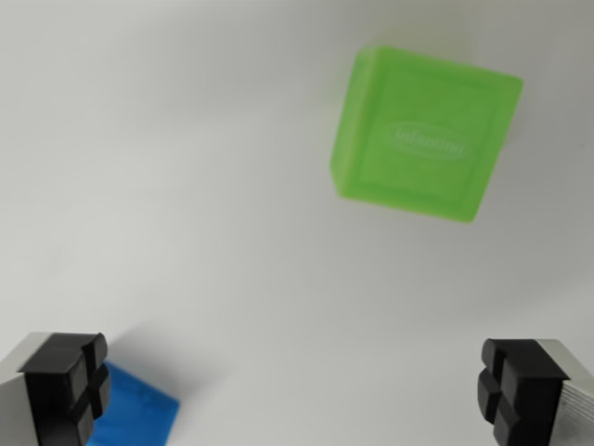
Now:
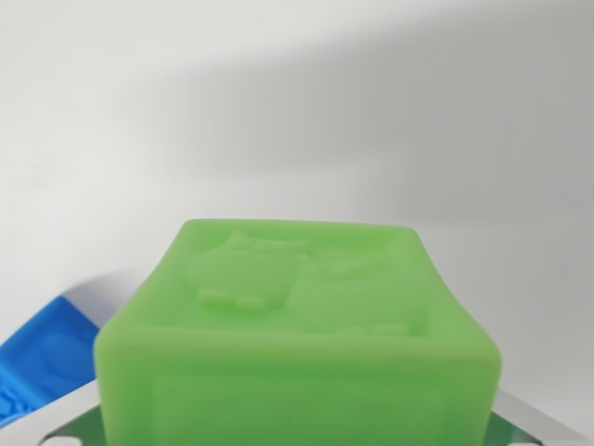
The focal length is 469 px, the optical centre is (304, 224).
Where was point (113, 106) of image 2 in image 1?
[98, 190]
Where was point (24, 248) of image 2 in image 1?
[58, 323]
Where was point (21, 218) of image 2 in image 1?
[50, 299]
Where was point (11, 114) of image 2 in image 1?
[19, 218]
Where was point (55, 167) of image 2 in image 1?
[65, 251]
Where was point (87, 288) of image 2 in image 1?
[118, 343]
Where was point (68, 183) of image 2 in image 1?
[79, 261]
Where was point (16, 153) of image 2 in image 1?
[31, 248]
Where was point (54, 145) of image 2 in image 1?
[59, 234]
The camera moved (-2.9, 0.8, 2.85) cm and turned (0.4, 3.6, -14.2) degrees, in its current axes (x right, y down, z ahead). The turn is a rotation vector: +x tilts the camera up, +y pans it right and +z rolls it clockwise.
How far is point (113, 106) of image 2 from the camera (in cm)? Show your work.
Match in image 1: (98, 190)
Lens distortion: small
Corrected for the turn = (98, 190) rotated by (-0.4, -3.6, 14.2) degrees = (77, 138)
Parallax in x = 77 - 113 = -36 px
Pixels from centre = 77 - 304 = -227 px
Depth = (focal length · move right - pixels from centre · move ahead) / parallax = (469 · (-2.9) - (-227) · 2.85) / (-36) = (-1360.1 - (-646.95)) / (-36) = -713.15 / (-36) = 19.8 cm
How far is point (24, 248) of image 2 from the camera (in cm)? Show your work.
Match in image 1: (58, 323)
Lens distortion: small
Corrected for the turn = (58, 323) rotated by (-0.4, -3.6, 14.2) degrees = (1, 261)
Parallax in x = 1 - 24 = -23 px
Pixels from centre = 1 - 304 = -303 px
Depth = (focal length · move right - pixels from centre · move ahead) / parallax = (469 · (-2.9) - (-303) · 2.85) / (-23) = (-1360.1 - (-863.55)) / (-23) = -496.55 / (-23) = 21.6 cm
